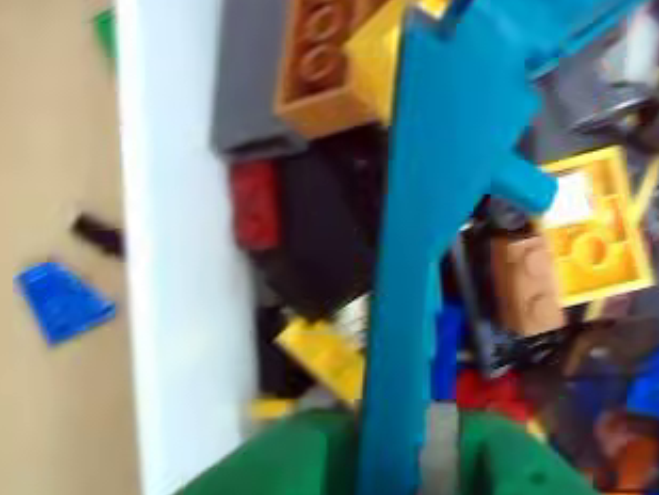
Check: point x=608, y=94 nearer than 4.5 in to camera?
No.
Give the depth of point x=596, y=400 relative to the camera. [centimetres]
21.8 cm, roughly.
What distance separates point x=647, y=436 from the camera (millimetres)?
About 221 mm.
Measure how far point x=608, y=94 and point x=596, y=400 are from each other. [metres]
It's about 0.086 m.
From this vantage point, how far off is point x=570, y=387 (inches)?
8.5 in, roughly.
